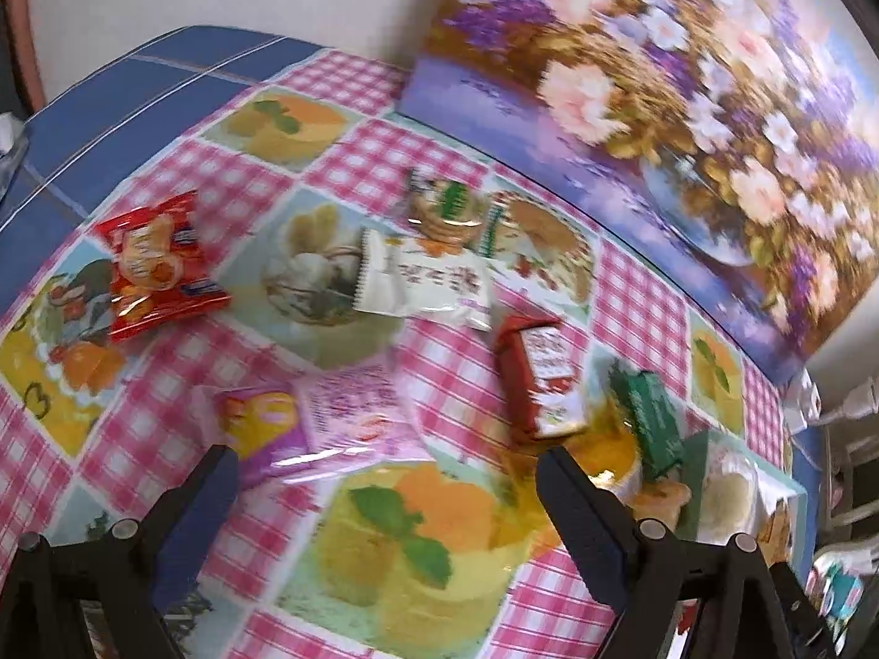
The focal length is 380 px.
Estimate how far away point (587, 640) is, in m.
0.159
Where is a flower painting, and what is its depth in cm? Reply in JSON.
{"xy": [620, 86], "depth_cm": 22.5}
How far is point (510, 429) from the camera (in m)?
0.212
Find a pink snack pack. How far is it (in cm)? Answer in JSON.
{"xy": [333, 422], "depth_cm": 15.9}
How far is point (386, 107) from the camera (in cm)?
33.2
